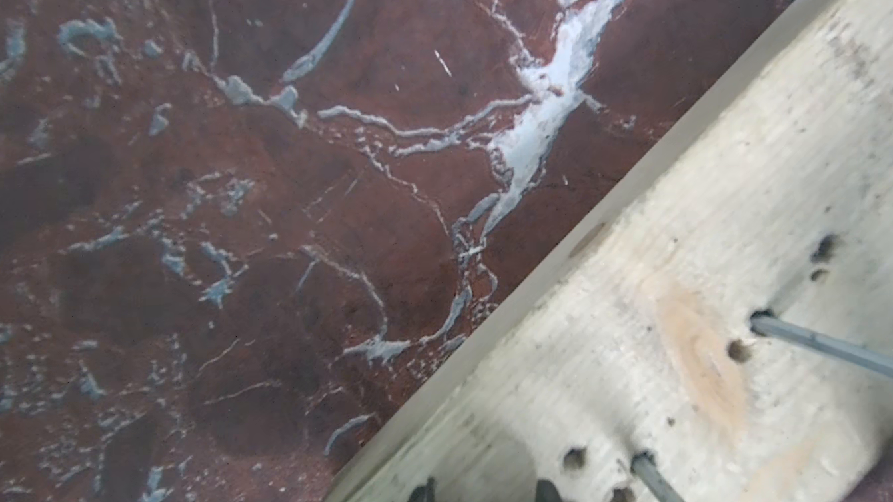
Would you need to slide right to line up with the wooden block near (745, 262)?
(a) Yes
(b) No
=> a
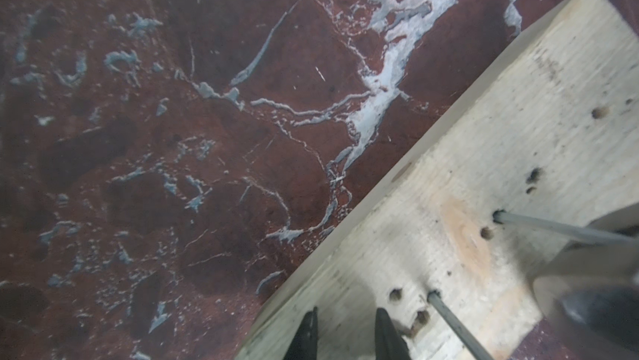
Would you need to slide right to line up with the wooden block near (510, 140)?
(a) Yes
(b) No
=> a
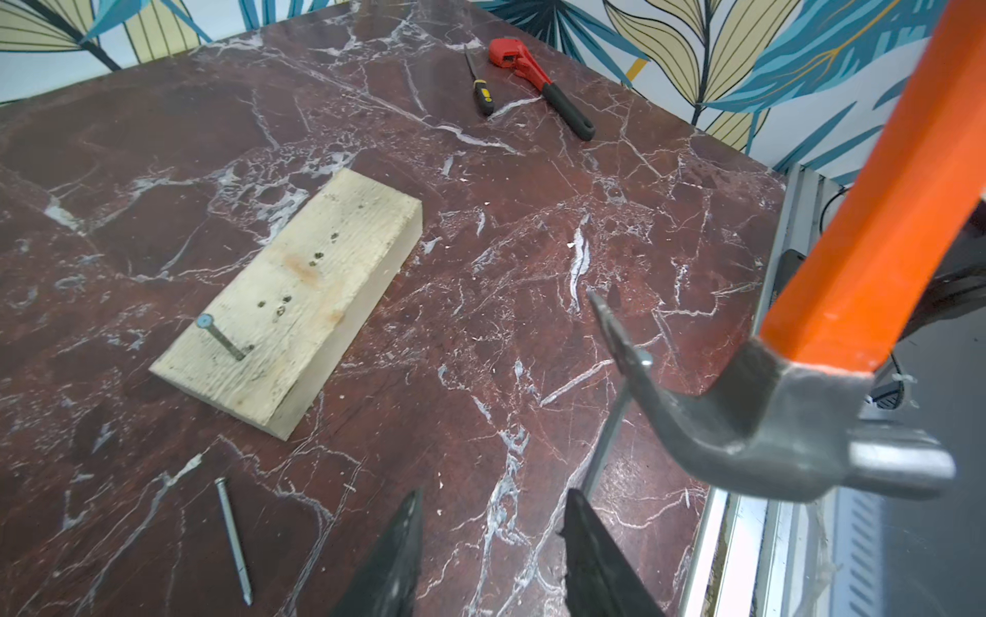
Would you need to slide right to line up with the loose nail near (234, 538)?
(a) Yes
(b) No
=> b
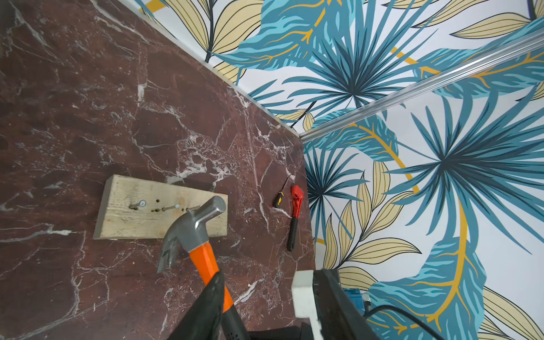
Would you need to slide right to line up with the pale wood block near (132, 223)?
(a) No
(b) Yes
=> a
